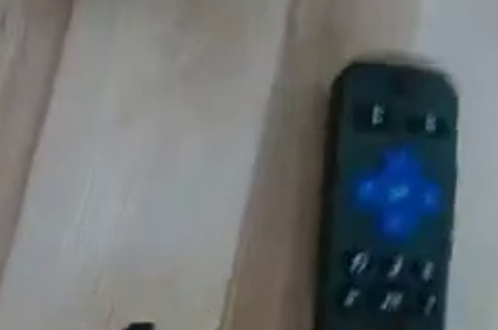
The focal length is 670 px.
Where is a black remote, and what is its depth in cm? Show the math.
Location: (391, 153)
Edge pixels: (318, 282), (446, 291)
Span in the image = √((446 - 318)² + (291 - 282)²) = 128 px
True span ≈ 4.3 cm
Depth = focal length · true span / span in the image = 670 · 4.3 / 128 = 22.5 cm
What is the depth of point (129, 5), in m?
0.245
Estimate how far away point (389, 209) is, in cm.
22.1
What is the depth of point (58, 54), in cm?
23.9
